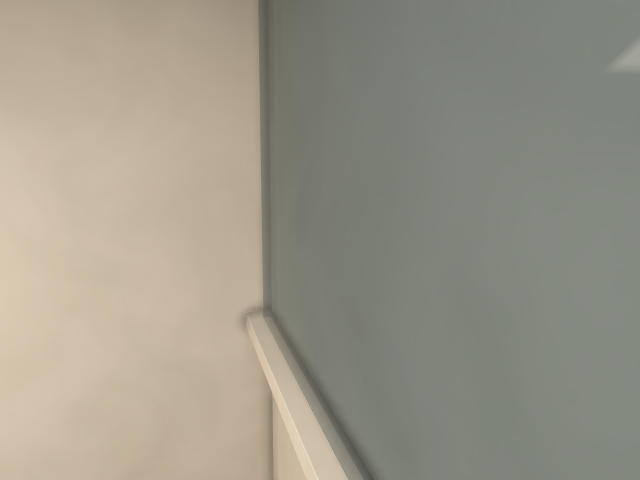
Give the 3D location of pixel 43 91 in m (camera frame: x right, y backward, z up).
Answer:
(-0.621, -0.806, 0.334)

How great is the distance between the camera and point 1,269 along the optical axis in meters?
0.851

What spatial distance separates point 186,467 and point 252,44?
1.280 metres

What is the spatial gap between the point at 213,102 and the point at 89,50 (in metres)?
0.284

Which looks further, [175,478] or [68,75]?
[175,478]

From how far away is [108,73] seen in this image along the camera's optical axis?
2.760 ft

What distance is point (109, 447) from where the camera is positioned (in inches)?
40.95

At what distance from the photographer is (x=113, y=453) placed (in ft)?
3.440

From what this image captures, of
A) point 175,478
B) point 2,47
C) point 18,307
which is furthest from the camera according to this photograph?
point 175,478

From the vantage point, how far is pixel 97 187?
88.5 cm

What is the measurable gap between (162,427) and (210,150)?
83.7cm

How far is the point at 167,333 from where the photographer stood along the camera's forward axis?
1027mm

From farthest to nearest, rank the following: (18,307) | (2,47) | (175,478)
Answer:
(175,478), (18,307), (2,47)

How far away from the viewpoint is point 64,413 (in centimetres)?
97.5

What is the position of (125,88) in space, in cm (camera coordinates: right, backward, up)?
(-46.7, -86.0, 36.3)

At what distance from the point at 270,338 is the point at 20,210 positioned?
66.8cm

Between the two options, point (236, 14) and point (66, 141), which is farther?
point (236, 14)

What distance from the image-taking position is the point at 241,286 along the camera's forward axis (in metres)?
1.076

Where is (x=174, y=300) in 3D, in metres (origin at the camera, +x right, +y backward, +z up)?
(-0.411, -1.014, -0.171)

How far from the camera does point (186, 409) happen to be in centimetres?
110.0

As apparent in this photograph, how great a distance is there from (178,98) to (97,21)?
0.728 ft

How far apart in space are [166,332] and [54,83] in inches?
26.54

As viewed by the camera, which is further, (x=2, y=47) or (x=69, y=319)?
(x=69, y=319)
